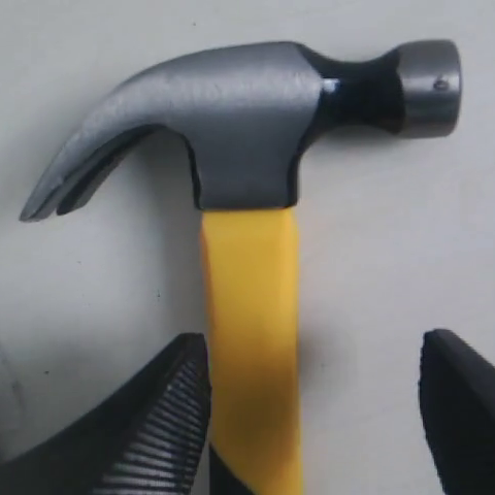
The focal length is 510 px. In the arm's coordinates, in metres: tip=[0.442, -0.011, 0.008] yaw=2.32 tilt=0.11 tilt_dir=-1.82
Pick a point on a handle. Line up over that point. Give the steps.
Handle: pixel (250, 299)
Going straight down, the gripper lands at: (313, 303)
Offset right in the image ≈ -0.015 m
Offset up in the image ≈ 0.010 m
Image right, in the arm's axes = (cos(yaw), sin(yaw)) = (cos(2.32), sin(2.32)) = (-0.681, 0.732)
Image up, in the arm's axes = (-sin(yaw), cos(yaw)) = (-0.732, -0.681)
Move = offset right × image right + offset up × image up = -0.015 × (-0.681, 0.732) + 0.010 × (-0.732, -0.681) = (0.003, -0.018) m
Goal = tip + move = (0.442, -0.011) + (0.003, -0.018) = (0.445, -0.029) m
Length of the move = √(0.003² + (-0.018)²) = 0.018 m
Lined up before the move (within 0.02 m)? 0.018 < 0.02, so yes
